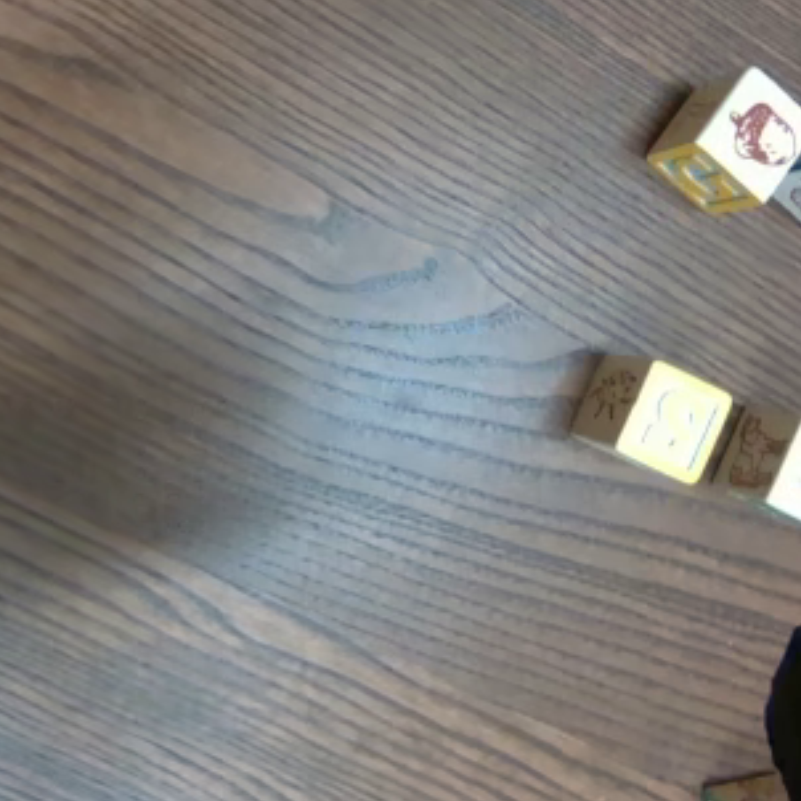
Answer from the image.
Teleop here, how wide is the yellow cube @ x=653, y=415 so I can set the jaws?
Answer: 41 mm.
